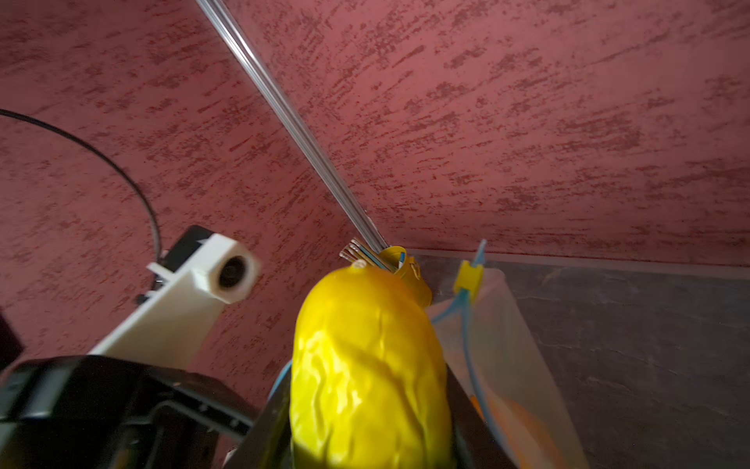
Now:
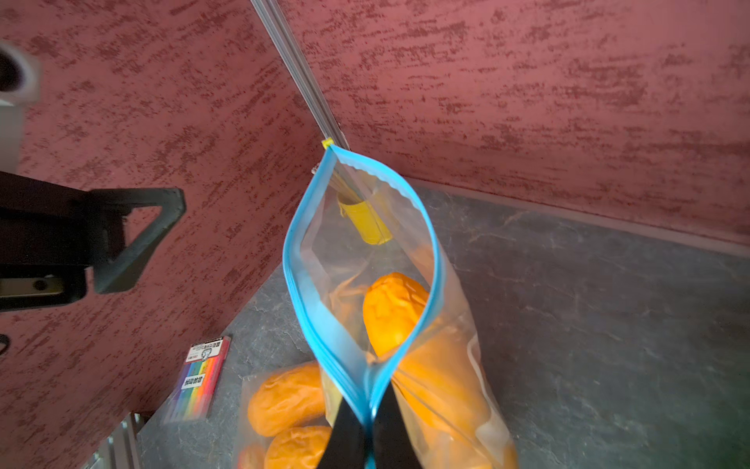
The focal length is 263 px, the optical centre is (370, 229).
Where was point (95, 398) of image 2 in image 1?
out of view
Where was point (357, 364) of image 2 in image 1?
moved
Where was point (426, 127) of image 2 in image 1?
[442, 201]
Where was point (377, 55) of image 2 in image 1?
[389, 150]
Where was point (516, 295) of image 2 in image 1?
[573, 364]
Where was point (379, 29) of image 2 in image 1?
[386, 130]
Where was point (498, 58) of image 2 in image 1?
[491, 133]
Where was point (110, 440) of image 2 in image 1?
out of view
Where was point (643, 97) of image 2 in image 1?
[641, 138]
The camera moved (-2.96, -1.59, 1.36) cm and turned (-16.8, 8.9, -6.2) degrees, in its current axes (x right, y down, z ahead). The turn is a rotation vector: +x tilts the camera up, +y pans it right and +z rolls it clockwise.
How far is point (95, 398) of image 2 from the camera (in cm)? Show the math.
In image 1: out of view, so can't triangulate
Depth ≈ 49.2 cm
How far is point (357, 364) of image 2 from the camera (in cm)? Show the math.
In image 1: it moved, so can't triangulate
Depth ≈ 7.4 cm
